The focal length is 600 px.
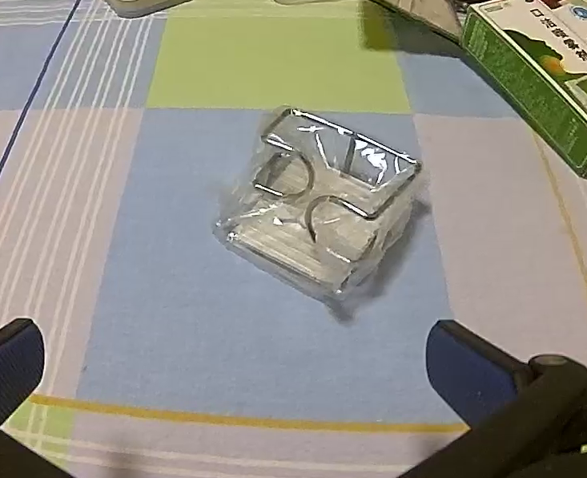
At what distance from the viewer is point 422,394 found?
216mm

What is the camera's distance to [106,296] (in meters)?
0.238

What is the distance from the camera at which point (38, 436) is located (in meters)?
0.199

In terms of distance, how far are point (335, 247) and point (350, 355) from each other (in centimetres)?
4.4

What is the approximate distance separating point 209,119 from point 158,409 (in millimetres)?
157

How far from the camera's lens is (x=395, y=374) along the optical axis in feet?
0.725

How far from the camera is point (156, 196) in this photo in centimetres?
27.1

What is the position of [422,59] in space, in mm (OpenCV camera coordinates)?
(79, -105, 341)

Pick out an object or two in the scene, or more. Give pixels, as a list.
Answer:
- clear plastic packet (321,203)

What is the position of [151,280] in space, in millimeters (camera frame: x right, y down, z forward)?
(-59, 18, 244)

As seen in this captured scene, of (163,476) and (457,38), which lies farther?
(457,38)

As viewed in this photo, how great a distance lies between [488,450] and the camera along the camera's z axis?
0.241ft

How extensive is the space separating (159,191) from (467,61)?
0.200 m

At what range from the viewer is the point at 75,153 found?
0.942ft

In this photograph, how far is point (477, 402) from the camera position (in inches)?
4.48

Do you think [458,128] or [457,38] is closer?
[458,128]

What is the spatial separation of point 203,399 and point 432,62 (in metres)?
0.236

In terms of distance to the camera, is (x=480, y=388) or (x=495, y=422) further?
(x=480, y=388)
